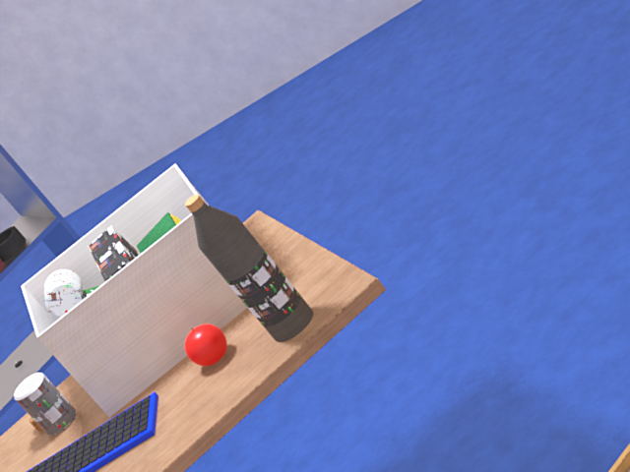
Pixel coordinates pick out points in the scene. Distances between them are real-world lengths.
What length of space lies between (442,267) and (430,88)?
1.183 metres

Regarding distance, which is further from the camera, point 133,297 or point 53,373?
point 53,373

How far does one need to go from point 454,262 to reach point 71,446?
1.706 m

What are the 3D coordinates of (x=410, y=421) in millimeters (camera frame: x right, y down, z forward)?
(235, 455, 4171)

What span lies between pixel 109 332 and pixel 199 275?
0.200 m

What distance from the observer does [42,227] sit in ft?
16.542

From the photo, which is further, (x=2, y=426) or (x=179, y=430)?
(x=2, y=426)

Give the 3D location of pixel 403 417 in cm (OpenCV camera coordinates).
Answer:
(21.8, 44.9, 420.7)

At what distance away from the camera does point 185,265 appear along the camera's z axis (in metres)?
3.214

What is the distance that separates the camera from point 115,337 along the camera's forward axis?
10.566 ft

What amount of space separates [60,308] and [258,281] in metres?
0.503

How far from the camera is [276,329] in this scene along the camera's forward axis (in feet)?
10.017

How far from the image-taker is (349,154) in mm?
5695

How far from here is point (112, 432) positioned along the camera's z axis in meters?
3.165

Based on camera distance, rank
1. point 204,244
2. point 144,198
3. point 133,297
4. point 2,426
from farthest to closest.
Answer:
1. point 2,426
2. point 144,198
3. point 133,297
4. point 204,244

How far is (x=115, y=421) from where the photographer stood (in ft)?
10.488

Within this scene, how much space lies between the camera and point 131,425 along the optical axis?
10.309 feet
